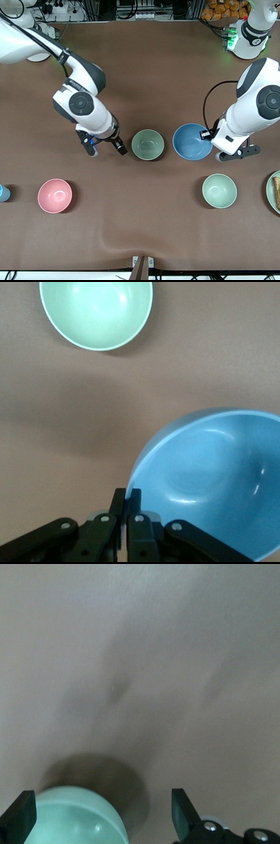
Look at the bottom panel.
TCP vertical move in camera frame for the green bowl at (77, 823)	Down
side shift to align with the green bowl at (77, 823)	Left: 34 millimeters
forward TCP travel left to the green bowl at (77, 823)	73 millimeters
